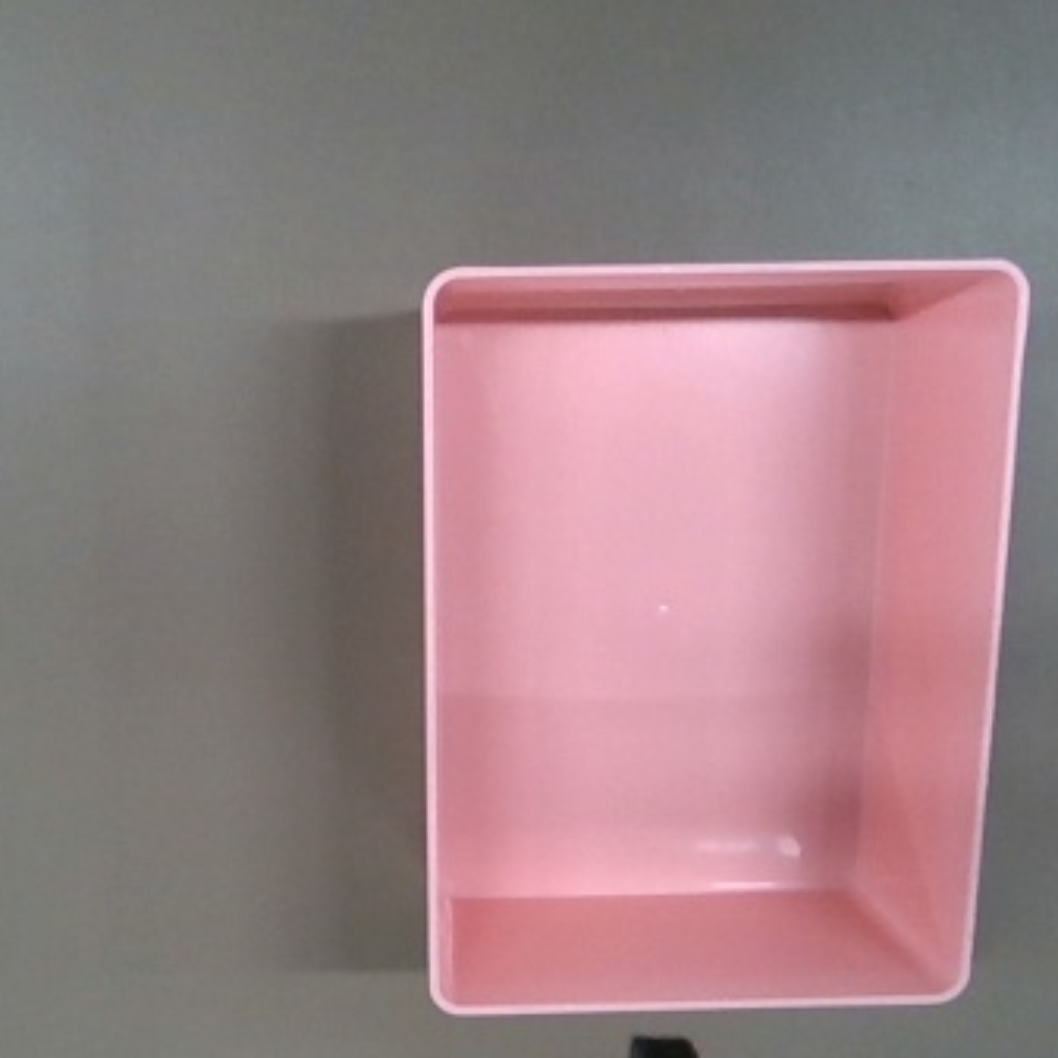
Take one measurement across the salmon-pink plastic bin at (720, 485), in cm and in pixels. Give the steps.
True size ≈ 25.5 cm
Opposite edges: (429, 639), (998, 635)
Apparent size = sqrt((998 - 429)^2 + (639 - 635)^2) = 569 px
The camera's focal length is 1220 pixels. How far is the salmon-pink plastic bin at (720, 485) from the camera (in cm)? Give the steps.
Depth = focal length * true size / apparent size = 1220 * 25.5 / 569 = 54.7 cm
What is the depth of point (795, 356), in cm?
57.9
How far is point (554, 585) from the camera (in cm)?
59.9
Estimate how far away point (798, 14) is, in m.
0.55
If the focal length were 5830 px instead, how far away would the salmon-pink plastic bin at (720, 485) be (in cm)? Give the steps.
Depth = focal length * true size / apparent size = 5830 * 25.5 / 569 = 261.3 cm
